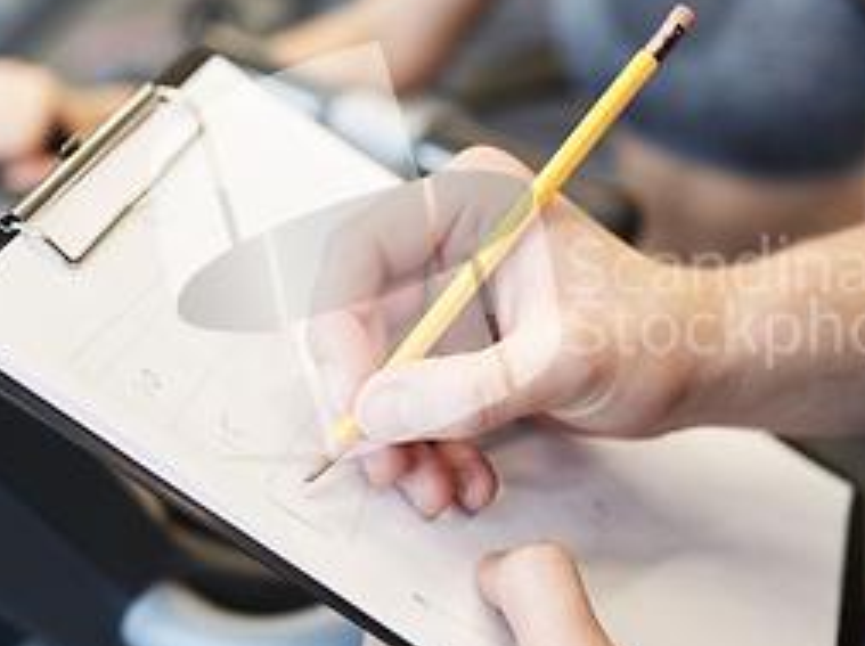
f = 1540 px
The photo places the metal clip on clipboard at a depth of 0.448 m.
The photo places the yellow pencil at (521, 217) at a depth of 0.472 m.
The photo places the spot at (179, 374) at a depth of 0.429 m.
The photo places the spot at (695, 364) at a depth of 0.485 m.
